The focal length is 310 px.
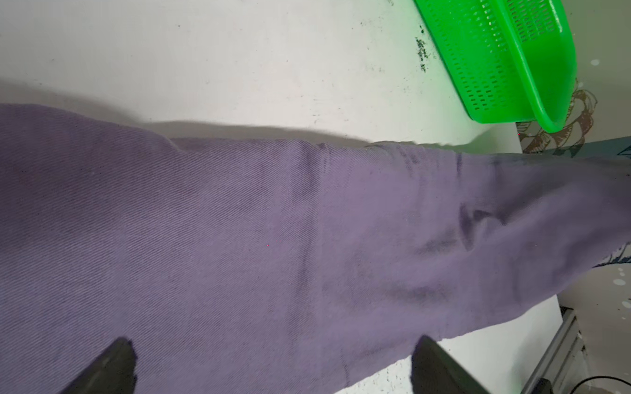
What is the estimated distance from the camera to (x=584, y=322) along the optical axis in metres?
0.73

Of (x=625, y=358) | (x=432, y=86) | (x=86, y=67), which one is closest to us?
(x=86, y=67)

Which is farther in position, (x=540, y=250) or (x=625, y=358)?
(x=625, y=358)

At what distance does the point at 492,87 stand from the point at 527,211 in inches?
6.34

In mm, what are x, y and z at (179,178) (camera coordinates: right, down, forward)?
(-82, -11, 180)

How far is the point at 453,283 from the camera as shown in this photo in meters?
0.40

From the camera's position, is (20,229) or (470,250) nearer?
(20,229)

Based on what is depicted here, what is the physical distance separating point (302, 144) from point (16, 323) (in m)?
0.20

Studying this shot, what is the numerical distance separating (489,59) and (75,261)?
499mm

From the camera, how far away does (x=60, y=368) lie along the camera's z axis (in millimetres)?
147

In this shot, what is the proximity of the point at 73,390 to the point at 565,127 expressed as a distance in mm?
806

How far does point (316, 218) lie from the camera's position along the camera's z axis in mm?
264

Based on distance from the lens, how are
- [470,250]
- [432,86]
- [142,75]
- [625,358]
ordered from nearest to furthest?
1. [142,75]
2. [470,250]
3. [432,86]
4. [625,358]

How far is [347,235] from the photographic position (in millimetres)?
296

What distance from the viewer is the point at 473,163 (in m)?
0.45

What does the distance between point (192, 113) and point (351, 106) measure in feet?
0.59

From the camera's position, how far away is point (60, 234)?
0.14 meters

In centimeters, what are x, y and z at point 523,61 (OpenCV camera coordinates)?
(24.5, -15.4, 40.6)

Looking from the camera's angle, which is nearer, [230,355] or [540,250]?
[230,355]

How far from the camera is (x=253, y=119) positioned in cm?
25.7

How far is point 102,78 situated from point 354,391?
318 mm

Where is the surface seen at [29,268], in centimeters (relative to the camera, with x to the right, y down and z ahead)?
(-13.6, 3.2, 13.4)

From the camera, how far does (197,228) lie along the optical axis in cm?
19.2
